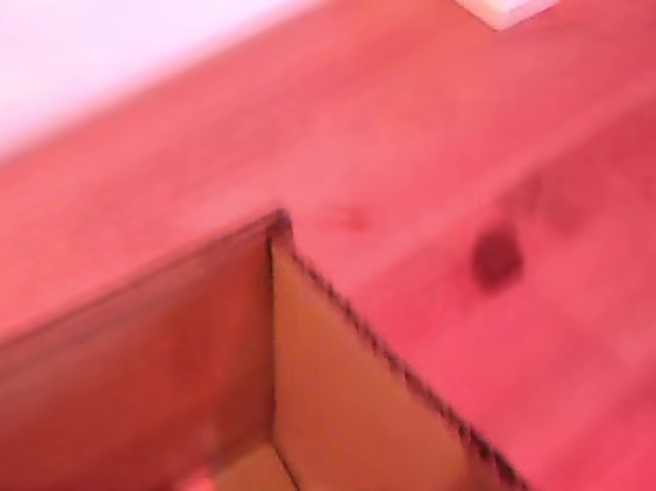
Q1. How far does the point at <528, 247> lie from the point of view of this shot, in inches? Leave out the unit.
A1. 19.4

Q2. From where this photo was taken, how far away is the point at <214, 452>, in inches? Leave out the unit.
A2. 14.1

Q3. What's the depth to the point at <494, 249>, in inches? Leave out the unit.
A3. 19.3

